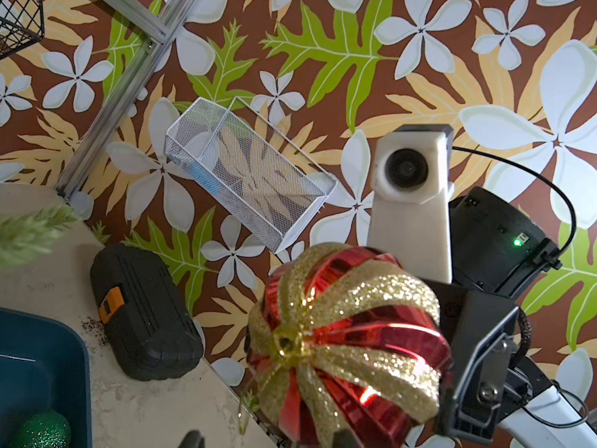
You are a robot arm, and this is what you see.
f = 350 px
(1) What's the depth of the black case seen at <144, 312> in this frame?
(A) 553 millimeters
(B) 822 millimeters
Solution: (A)
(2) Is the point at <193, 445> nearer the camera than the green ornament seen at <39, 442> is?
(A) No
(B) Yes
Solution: (B)
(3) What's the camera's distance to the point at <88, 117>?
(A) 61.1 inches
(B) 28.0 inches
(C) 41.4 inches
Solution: (B)
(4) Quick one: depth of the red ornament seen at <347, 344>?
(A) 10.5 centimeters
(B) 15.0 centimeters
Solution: (A)
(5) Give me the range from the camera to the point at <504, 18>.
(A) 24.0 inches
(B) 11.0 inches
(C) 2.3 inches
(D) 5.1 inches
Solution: (A)
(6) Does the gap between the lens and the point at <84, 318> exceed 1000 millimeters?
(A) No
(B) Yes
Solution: (A)
